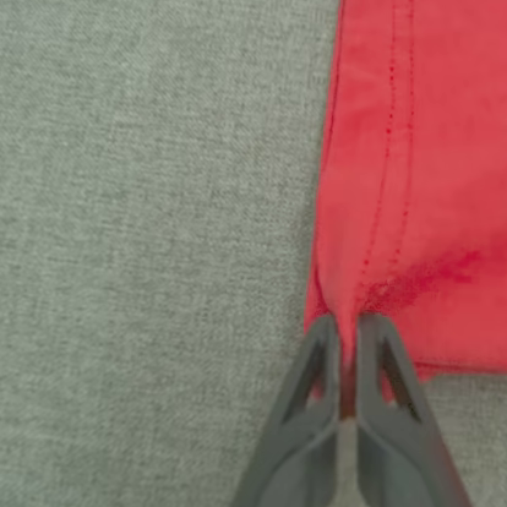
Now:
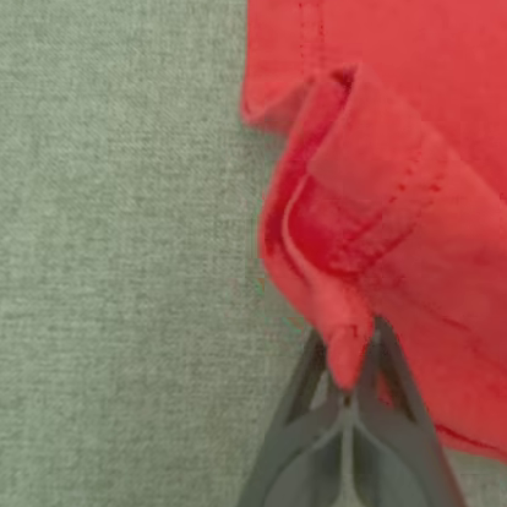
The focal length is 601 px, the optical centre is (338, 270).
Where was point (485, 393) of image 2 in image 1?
out of view
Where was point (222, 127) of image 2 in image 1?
[315, 3]
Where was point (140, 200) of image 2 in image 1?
[239, 48]
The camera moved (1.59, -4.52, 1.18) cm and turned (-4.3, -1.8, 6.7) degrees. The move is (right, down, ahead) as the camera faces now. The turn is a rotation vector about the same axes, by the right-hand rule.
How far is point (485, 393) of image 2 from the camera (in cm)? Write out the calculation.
Same point in image 1: out of view, so can't triangulate
Estimated depth: about 11.7 cm
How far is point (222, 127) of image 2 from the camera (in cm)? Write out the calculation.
Same point in image 1: (315, 3)
Lens distortion: small
With the camera's turn undone = (315, 3) rotated by (4.3, 1.8, -6.7) degrees = (299, -49)
Shift in y = -49 - 127 = -176 px
Pixels from centre = -49 - 270 = -319 px
Depth = (focal length * move down - pixels from centre * move ahead) / shift = (601 * (-4.52) - (-319) * 1.18) / (-176) = (-2716.52 - (-376.42)) / (-176) = -2340.1 / (-176) = 13.3 cm
